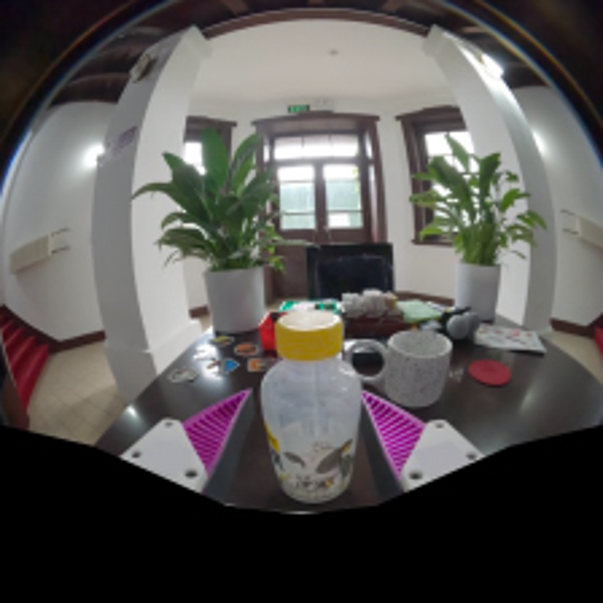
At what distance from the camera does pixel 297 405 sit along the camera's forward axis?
0.390 feet

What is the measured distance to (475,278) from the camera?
1.659 feet

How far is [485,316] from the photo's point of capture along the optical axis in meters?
0.514

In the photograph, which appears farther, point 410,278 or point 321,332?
point 410,278

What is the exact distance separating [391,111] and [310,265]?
3.400m

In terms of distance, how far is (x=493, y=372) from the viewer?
0.938ft

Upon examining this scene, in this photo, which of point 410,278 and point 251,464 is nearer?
point 251,464

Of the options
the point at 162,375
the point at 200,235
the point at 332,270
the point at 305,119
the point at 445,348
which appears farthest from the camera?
the point at 305,119

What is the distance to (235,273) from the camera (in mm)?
533

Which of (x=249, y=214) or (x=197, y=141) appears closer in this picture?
(x=249, y=214)

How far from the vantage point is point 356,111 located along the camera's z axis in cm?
263.1

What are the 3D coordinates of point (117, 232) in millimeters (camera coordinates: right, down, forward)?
(-954, -350, 886)

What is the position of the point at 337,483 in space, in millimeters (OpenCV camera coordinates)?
(28, 143, 141)

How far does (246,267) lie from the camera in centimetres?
57.7

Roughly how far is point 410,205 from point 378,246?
98.23 inches

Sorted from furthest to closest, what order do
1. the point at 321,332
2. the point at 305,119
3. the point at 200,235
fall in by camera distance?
the point at 305,119, the point at 200,235, the point at 321,332

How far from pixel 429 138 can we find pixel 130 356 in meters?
4.379

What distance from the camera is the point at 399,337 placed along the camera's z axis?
318mm

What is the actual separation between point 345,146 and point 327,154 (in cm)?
34.7

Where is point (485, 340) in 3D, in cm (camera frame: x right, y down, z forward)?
(41.8, 9.1, 40.7)

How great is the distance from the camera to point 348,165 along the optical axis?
3205 millimetres

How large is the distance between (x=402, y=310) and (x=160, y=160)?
4.707ft

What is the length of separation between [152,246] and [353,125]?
11.200 ft
